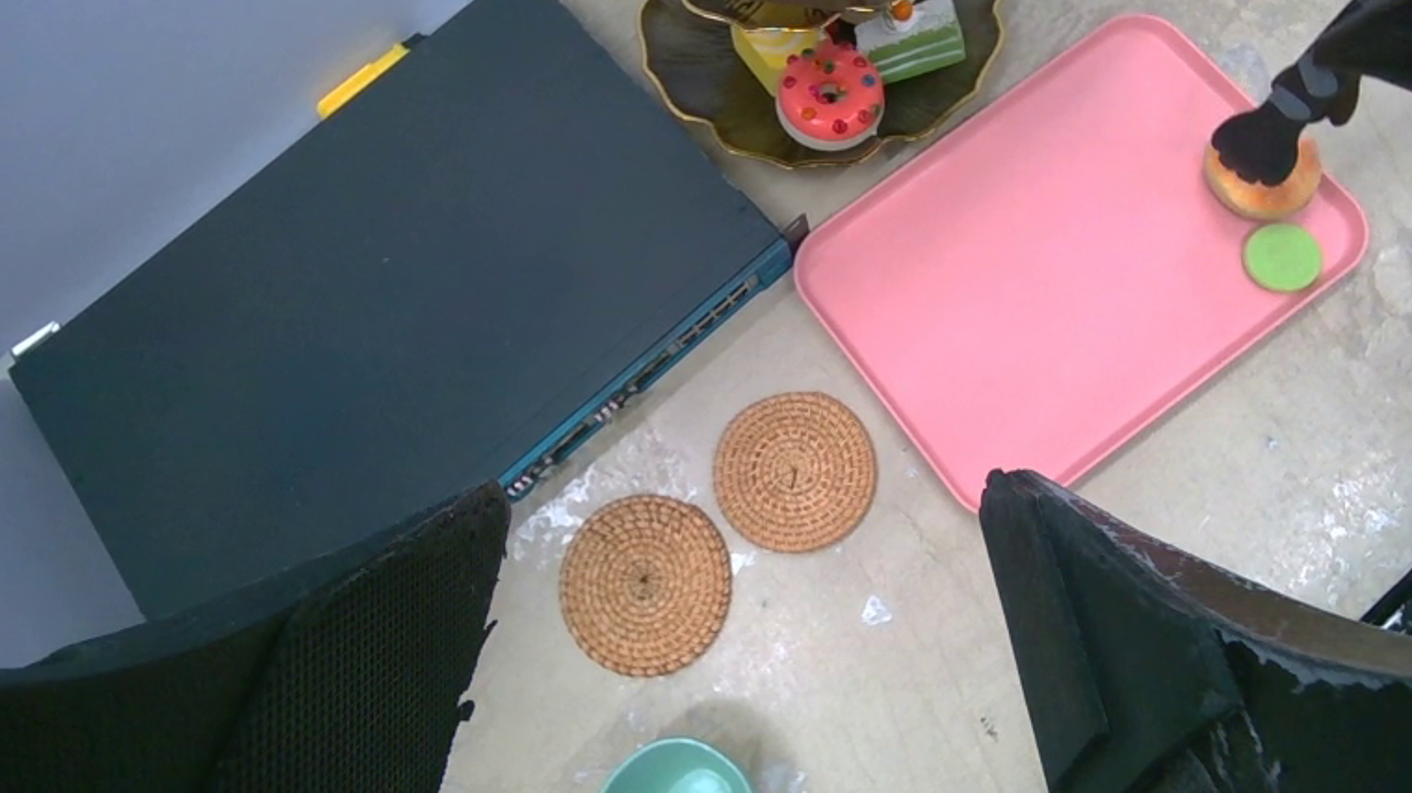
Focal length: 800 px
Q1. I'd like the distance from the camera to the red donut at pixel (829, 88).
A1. I'd say 49.6 centimeters.

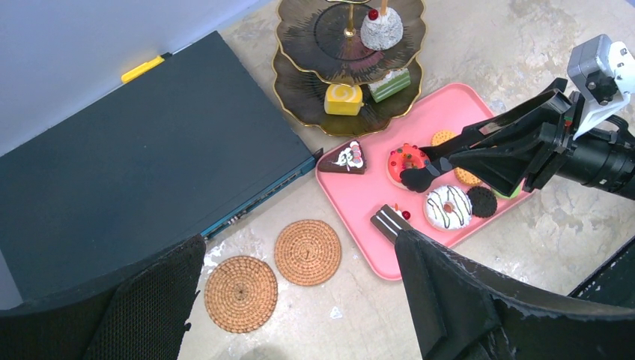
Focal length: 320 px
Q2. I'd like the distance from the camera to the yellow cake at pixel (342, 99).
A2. I'd say 50.1 centimeters.

